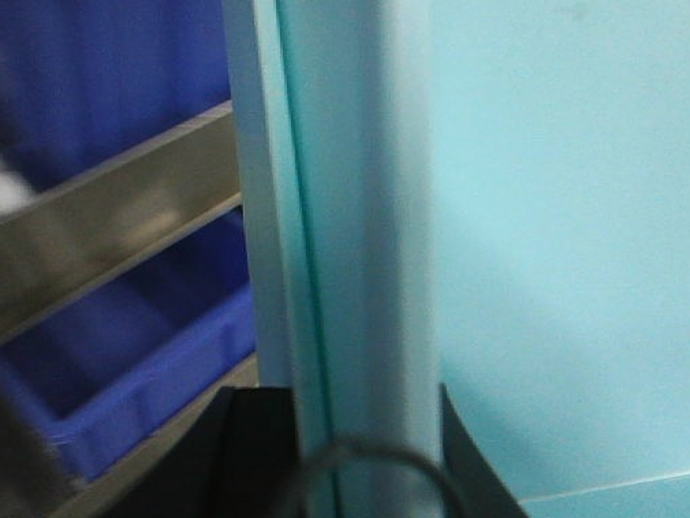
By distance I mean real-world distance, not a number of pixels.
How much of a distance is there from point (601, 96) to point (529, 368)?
2.95 inches

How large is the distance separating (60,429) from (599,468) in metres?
0.604

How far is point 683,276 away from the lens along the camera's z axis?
20.4 centimetres

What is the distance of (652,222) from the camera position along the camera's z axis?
0.193 m

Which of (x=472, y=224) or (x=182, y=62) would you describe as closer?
(x=472, y=224)

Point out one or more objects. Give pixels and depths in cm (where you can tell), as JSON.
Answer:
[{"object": "black cable", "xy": [394, 453]}, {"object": "pale turquoise plastic bin", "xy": [582, 208], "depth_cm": 18.1}, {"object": "slanted steel rail", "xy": [64, 249]}]

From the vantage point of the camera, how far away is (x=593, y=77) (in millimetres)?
172

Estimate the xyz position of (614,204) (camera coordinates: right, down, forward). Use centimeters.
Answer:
(7.2, -1.5, 18.5)

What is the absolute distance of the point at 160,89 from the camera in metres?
0.440

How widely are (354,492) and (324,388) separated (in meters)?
0.013

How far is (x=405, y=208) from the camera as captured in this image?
0.074 metres

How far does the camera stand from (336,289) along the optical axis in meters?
0.084

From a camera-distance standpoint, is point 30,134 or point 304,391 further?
point 30,134

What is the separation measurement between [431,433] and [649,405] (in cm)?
15.8

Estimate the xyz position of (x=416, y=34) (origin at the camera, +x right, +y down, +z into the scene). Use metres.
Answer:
(0.007, -0.023, 0.069)

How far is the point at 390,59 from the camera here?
0.069m

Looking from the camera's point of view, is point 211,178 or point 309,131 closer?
point 309,131

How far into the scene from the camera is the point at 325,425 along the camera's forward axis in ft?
0.281
